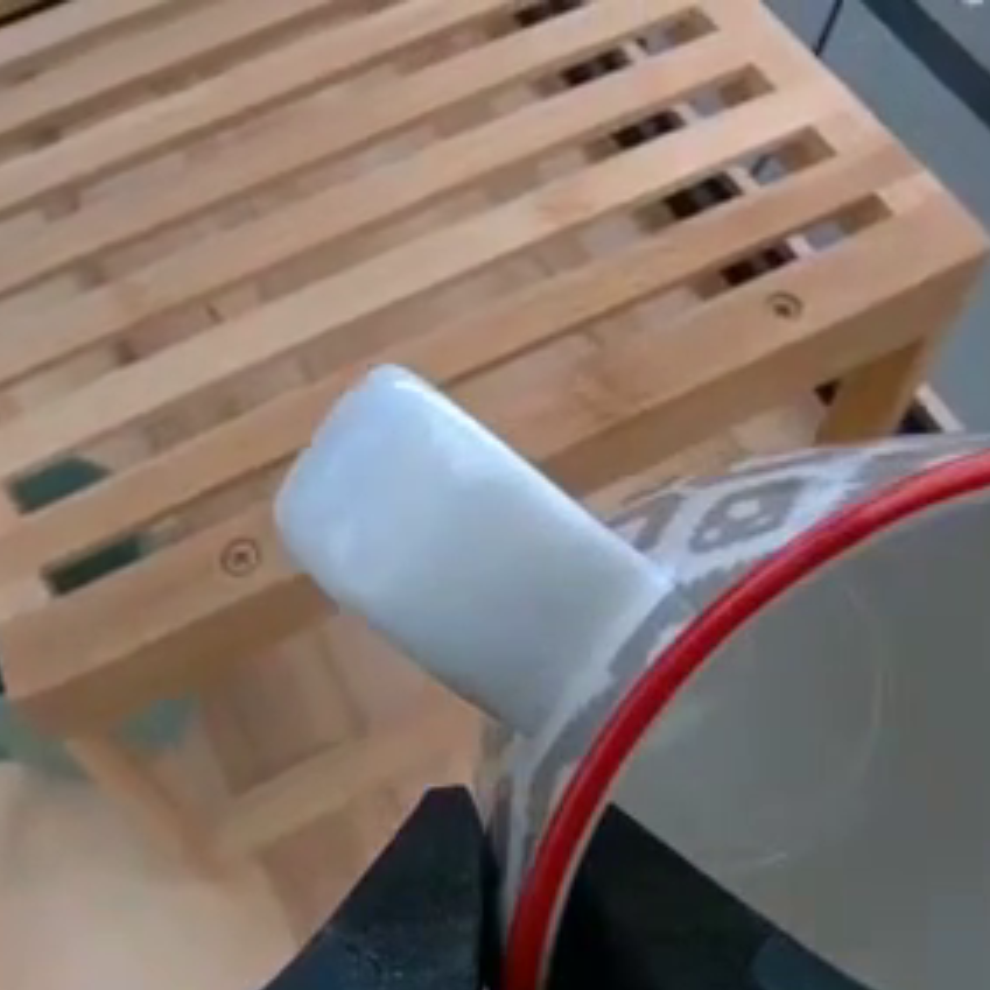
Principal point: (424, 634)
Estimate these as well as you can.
### Give the position of the handle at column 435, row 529 in the camera frame (x right, y down, z forward), in inches.
(0.1, -0.3, 3.2)

